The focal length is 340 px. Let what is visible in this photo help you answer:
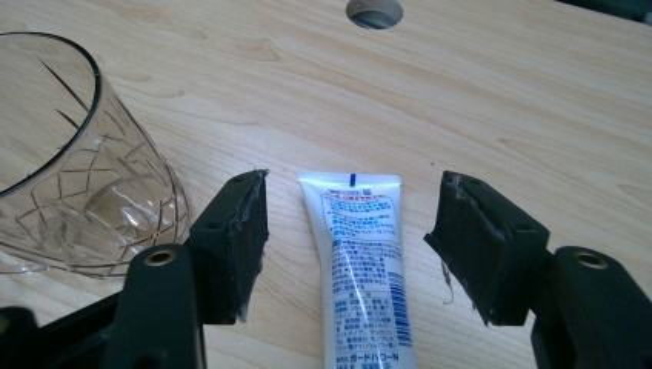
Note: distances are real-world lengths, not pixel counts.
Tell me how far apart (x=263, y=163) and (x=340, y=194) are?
0.059 m

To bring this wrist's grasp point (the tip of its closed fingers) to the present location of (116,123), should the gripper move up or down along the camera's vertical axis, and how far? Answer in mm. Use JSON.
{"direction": "up", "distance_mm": 29}

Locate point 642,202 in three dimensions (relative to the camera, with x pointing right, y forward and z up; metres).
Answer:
(0.195, 0.204, -0.011)

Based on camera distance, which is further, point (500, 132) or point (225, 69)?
point (225, 69)

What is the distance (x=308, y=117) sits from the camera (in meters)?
0.235

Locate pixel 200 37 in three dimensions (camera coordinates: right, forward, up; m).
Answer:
(-0.103, 0.275, 0.121)

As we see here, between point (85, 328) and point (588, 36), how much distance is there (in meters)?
0.368

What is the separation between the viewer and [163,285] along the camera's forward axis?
6.0cm

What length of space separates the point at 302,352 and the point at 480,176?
0.150 meters

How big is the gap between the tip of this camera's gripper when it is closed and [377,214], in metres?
0.069

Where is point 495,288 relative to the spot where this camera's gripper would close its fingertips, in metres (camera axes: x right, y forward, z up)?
(0.029, -0.038, -0.017)

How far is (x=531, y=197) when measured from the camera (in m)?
0.206

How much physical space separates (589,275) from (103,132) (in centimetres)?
14.1

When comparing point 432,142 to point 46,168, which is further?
point 432,142

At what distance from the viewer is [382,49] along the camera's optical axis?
26.7 cm

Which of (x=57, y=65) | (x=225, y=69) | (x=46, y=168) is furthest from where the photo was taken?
(x=225, y=69)

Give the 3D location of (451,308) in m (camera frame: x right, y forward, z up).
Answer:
(0.066, 0.176, -0.066)

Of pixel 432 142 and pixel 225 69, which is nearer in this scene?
pixel 432 142

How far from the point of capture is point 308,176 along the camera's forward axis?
0.192m

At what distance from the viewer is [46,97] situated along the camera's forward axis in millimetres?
157

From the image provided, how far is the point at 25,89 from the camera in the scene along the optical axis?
149 mm

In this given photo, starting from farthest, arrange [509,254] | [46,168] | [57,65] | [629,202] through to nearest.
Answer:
[629,202] > [57,65] > [46,168] > [509,254]

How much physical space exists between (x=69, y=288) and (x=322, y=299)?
138 millimetres

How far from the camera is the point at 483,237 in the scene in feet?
0.260

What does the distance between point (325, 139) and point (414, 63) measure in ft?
0.327

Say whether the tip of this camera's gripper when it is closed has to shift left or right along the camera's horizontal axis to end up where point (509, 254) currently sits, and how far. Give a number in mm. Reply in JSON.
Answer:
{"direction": "right", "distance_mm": 30}

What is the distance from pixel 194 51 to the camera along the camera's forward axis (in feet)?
0.875
